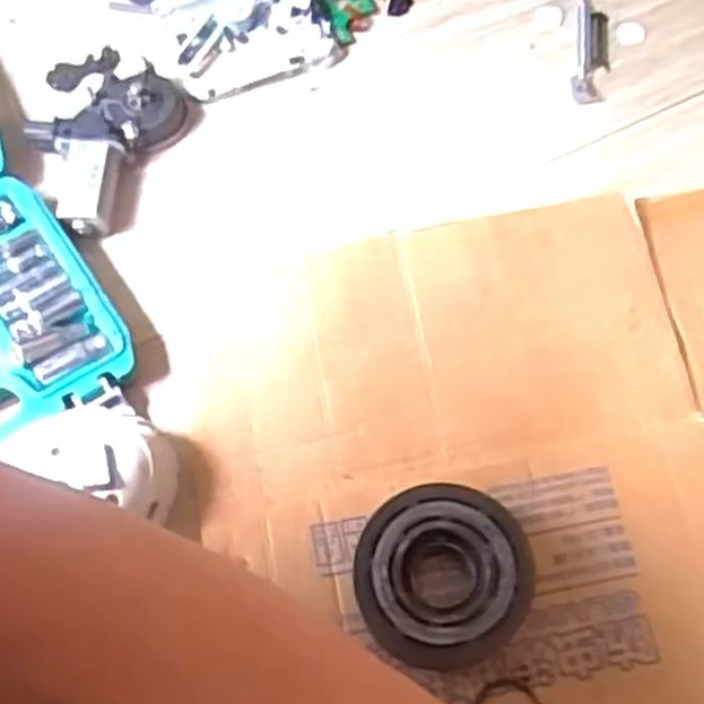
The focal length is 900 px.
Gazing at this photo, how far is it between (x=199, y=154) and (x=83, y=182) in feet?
0.29

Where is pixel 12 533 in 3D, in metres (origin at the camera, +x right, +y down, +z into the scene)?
(-0.097, 0.052, 0.260)

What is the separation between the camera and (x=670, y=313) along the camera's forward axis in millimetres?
587

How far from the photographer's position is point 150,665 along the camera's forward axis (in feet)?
0.88

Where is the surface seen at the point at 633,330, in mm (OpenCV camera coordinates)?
(184, -14, 587)

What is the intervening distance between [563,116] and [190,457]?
379 mm

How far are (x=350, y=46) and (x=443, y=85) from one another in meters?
0.08

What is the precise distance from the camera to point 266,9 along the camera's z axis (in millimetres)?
723

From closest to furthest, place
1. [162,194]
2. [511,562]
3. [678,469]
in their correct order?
[511,562] < [678,469] < [162,194]

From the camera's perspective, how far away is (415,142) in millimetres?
698

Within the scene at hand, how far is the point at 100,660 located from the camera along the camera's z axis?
10.45 inches

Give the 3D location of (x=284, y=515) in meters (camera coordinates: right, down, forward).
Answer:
(-0.042, 0.101, 0.553)

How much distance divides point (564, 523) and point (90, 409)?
0.31 m

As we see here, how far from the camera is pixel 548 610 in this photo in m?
0.52

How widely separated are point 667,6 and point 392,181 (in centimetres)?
27.6

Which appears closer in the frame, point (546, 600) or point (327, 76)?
point (546, 600)

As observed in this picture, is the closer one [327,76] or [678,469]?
[678,469]

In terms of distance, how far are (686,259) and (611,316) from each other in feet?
0.23

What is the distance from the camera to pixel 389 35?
2.425 ft

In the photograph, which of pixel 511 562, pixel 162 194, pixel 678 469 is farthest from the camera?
pixel 162 194

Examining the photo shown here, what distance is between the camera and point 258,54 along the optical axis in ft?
2.38

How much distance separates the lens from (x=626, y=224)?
603 mm

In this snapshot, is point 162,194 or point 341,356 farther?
point 162,194
